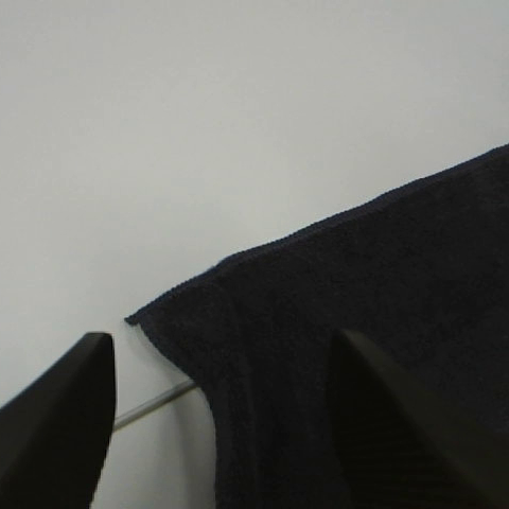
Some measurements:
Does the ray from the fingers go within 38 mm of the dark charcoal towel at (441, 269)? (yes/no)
no

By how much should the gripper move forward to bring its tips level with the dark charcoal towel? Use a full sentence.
Measured along the approach axis, the fingertips are short of the dark charcoal towel by 91 mm.

